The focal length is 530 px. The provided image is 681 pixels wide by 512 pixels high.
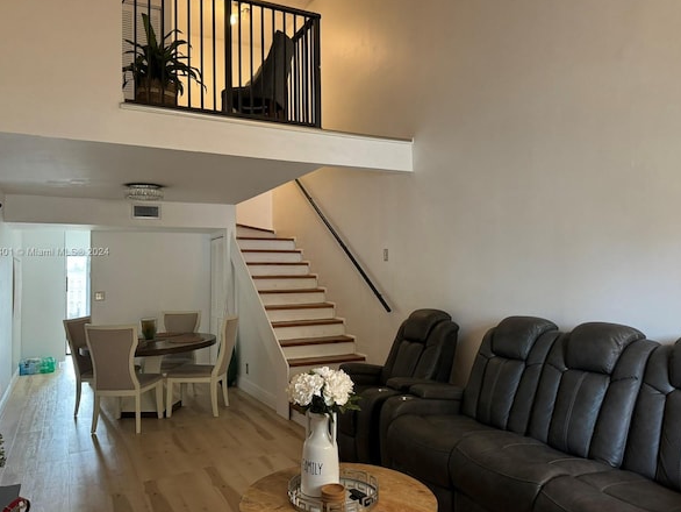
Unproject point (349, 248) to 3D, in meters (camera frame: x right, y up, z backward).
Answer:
(0.10, 0.08, -5.83)

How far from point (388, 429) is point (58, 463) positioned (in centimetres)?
259

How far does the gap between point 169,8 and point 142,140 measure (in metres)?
4.61

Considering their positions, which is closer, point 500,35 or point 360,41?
point 500,35

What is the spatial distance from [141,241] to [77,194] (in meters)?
1.49

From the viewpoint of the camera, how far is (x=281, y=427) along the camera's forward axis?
15.9ft

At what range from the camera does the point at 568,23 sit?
335cm

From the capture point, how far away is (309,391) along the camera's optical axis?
2107 mm

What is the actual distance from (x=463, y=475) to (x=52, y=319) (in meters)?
7.99

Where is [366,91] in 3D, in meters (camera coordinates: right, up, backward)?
(0.28, 1.77, -5.66)

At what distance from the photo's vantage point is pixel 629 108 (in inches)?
118

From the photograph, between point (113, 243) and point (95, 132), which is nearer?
point (95, 132)

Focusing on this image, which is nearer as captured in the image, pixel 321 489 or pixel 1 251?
pixel 321 489

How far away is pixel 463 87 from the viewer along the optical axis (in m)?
4.22

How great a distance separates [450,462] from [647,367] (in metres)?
1.09

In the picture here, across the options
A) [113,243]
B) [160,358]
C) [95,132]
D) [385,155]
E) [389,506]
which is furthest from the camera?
[113,243]

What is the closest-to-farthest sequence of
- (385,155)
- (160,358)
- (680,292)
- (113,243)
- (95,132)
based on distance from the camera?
(680,292) < (95,132) < (385,155) < (160,358) < (113,243)

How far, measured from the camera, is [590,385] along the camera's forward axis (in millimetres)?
2809

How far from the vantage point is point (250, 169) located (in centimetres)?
432

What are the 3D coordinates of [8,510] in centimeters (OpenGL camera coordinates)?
(-134, -102, -211)

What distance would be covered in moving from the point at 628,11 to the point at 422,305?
103 inches

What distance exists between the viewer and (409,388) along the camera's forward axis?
142 inches

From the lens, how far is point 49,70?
3159mm
